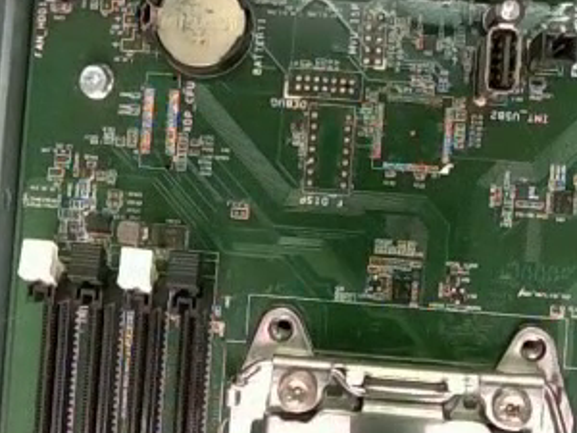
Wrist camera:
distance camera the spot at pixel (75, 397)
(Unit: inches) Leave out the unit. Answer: 6.8
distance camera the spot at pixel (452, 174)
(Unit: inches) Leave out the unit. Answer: 6.6
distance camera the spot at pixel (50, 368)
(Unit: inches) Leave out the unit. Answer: 6.8
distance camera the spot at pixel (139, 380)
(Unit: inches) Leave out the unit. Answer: 6.8
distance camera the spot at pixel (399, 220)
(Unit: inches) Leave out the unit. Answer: 6.7
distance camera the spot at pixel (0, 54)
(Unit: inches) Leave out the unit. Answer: 6.7
